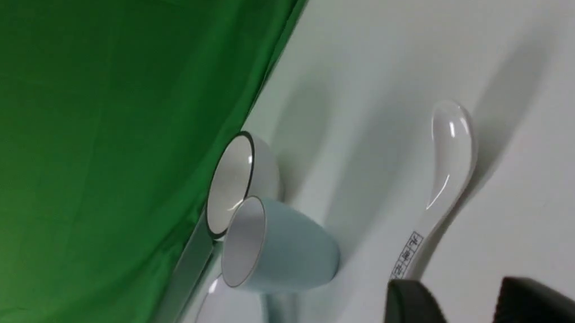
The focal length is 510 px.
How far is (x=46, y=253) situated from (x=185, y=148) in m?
0.253

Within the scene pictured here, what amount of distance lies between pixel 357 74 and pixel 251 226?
6.83 inches

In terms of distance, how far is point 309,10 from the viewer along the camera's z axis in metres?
0.625

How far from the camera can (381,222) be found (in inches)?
14.72

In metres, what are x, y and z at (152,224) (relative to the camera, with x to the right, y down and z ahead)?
(-0.194, 0.091, 0.727)

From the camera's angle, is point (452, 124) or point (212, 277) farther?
point (212, 277)

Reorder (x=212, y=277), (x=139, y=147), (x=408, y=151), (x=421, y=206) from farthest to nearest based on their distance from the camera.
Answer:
(x=139, y=147), (x=212, y=277), (x=408, y=151), (x=421, y=206)

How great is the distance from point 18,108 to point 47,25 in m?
0.109

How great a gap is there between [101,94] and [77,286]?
30.5 centimetres

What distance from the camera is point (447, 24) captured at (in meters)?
0.381

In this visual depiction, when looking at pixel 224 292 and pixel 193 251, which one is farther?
pixel 193 251

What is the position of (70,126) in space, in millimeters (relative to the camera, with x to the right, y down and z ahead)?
(-270, -44, 635)

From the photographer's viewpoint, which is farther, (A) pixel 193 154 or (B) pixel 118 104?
(A) pixel 193 154

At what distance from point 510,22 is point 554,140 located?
9.3 centimetres

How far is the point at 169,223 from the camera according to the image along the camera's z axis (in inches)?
28.78

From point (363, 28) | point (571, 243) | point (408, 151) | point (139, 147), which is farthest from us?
point (139, 147)

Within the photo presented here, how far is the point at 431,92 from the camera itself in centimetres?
37.1

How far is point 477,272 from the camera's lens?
11.26 inches

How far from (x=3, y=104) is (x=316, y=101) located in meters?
0.373

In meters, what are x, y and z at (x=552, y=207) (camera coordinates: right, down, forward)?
(0.132, 0.023, 0.260)

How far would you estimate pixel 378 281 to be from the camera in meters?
0.355

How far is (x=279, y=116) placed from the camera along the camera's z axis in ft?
1.989

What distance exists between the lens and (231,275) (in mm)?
392
